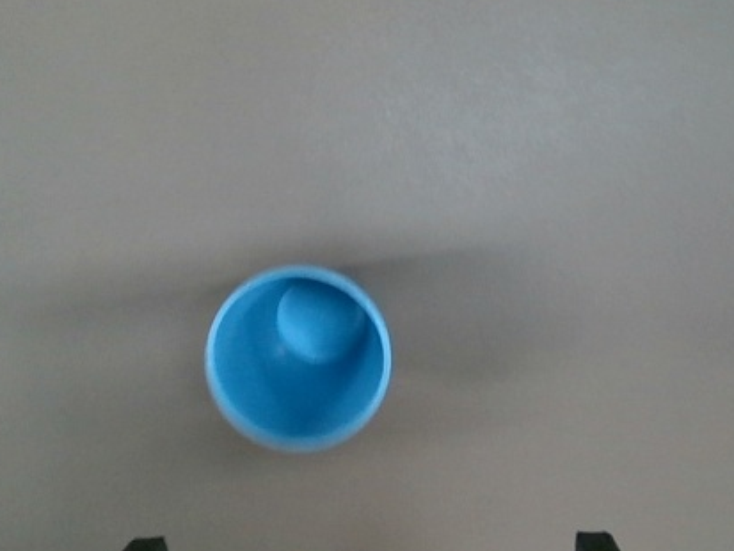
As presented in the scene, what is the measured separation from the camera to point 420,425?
42.3 centimetres

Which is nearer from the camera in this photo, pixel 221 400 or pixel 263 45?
pixel 221 400

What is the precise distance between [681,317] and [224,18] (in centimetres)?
32.2

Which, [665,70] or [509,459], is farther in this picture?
[509,459]

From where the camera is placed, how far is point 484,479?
42.5 cm

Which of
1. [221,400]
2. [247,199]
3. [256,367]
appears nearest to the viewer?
[221,400]

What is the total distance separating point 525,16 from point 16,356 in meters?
0.363

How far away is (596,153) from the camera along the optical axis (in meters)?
0.398

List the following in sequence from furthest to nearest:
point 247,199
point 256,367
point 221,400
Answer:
point 247,199 > point 256,367 > point 221,400

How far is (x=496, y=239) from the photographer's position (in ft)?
1.337

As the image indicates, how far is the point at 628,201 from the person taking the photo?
40.1cm

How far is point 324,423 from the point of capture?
1.105ft

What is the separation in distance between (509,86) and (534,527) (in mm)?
273

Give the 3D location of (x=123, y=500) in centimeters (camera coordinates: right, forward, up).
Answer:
(-15.2, 43.8, -14.1)

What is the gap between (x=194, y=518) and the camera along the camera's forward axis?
437mm

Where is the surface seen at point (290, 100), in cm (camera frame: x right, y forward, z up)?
(-4.3, 40.4, 10.1)

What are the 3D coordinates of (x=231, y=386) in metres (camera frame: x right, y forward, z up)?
(-0.066, 0.342, -0.055)

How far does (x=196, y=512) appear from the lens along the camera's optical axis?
17.19 inches

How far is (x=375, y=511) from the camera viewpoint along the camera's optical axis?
1.415ft

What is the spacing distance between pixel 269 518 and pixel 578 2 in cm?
36.2

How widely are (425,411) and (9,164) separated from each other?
0.935ft

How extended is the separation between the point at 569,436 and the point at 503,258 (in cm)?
12.0

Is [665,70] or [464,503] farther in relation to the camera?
[464,503]
